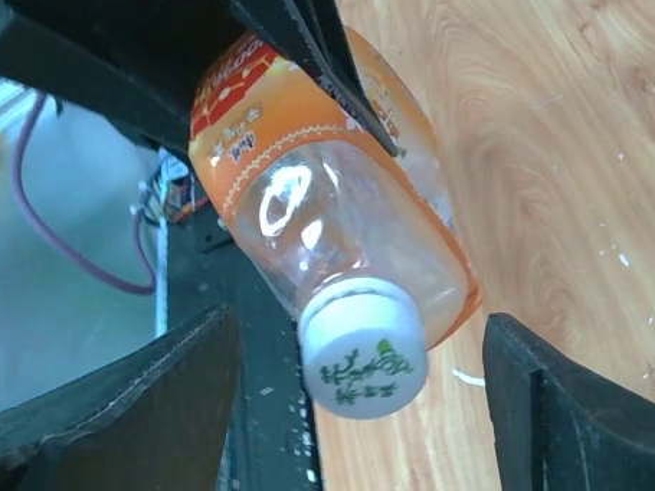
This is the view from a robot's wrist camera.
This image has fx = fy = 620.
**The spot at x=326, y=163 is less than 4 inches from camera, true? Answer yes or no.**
No

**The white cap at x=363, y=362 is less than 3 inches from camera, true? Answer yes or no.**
No

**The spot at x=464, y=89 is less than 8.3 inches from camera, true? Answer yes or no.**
No

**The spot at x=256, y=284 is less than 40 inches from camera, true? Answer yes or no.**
Yes

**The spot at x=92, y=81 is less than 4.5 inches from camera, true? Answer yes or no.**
No

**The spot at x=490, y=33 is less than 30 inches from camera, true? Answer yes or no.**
Yes

